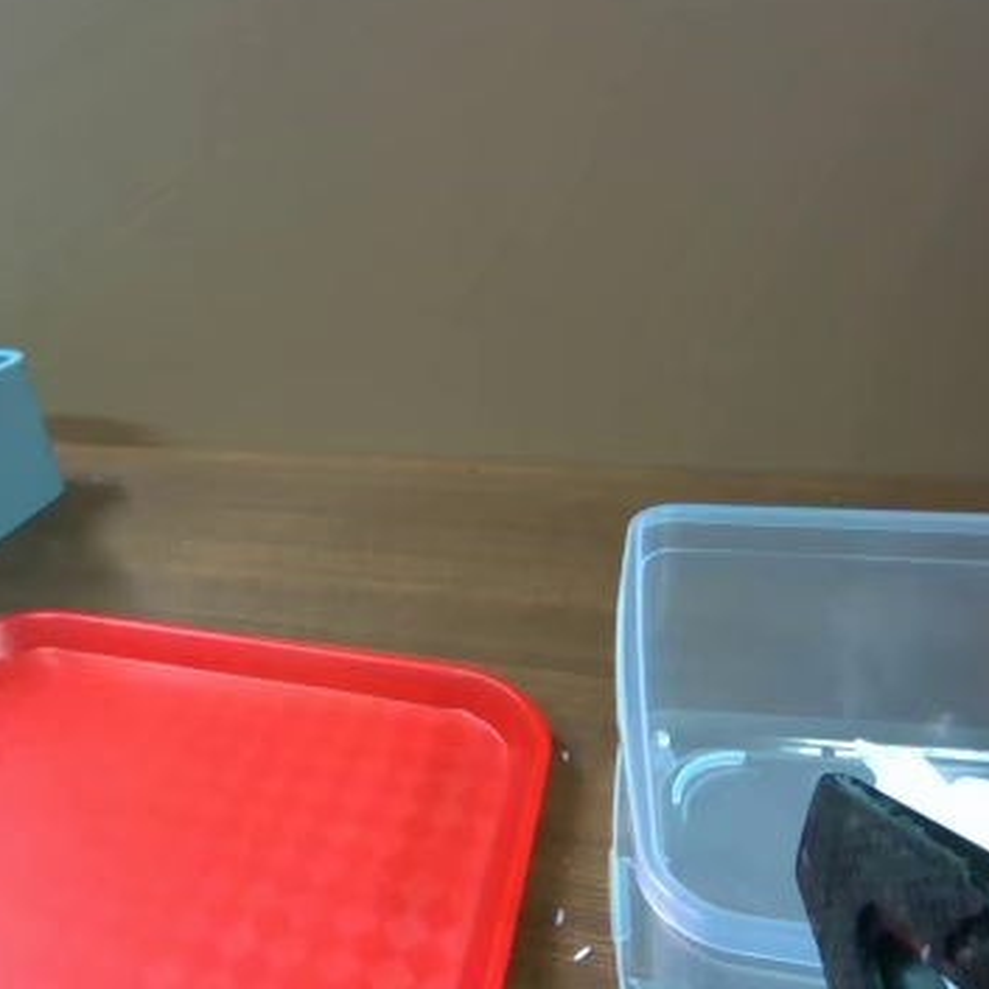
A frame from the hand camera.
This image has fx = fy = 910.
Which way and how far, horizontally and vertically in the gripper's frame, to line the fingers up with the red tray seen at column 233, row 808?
left: 2.0 inches, down: 7.5 inches
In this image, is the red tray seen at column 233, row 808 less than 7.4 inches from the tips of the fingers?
no
